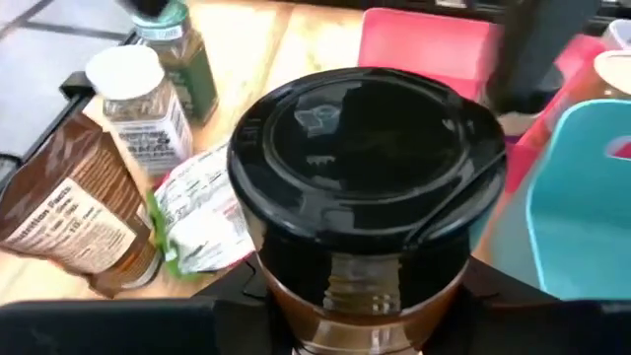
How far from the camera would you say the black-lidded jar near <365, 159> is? 0.05 metres
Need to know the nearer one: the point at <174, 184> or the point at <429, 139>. the point at <429, 139>
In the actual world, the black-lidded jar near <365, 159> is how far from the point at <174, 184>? 0.22 metres
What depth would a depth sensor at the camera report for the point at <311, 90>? 0.06 metres
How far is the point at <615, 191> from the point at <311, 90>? 0.30 metres
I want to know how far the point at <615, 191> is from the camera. 0.25 metres
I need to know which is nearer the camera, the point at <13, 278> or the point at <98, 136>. the point at <98, 136>
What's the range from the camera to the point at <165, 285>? 0.23 metres
